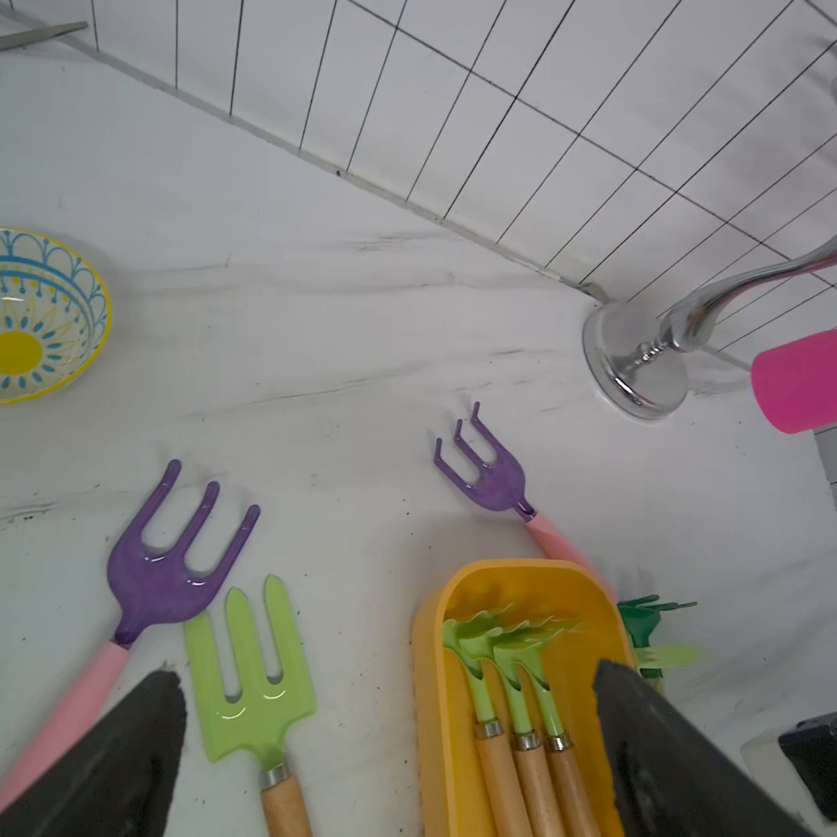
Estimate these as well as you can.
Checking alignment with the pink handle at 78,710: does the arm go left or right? My answer: left.
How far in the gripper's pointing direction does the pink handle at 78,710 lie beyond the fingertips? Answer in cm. 10.8 cm forward.
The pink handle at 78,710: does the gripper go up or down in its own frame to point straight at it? Move the gripper down.
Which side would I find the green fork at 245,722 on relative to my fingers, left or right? The green fork at 245,722? left.
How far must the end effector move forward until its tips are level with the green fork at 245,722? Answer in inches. 4.9 in forward.
